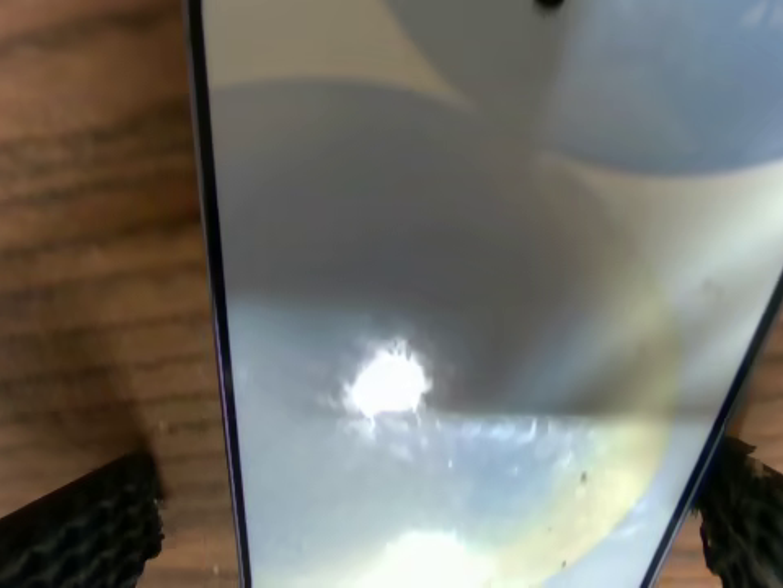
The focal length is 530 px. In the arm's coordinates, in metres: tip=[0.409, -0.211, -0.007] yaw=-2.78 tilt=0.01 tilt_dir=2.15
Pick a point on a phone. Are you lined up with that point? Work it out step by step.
Phone: pixel (444, 547)
Where the gripper would land: (407, 482)
Offset right in the image ≈ 0.007 m
Offset up in the image ≈ -0.010 m
Image right, in the arm's axes = (cos(yaw), sin(yaw)) = (cos(-2.78), sin(-2.78)) = (-0.935, -0.354)
Image up, in the arm's axes = (-sin(yaw), cos(yaw)) = (0.354, -0.935)
Move = offset right × image right + offset up × image up = 0.007 × (-0.935, -0.354) + (-0.010) × (0.354, -0.935) = (-0.010, 0.007) m
Target = tip + move = (0.409, -0.211) + (-0.010, 0.007) = (0.399, -0.204) m
Length of the move = √((-0.010)² + 0.007²) = 0.012 m
Lined up (within 0.02 m)? 0.012 < 0.02, so yes
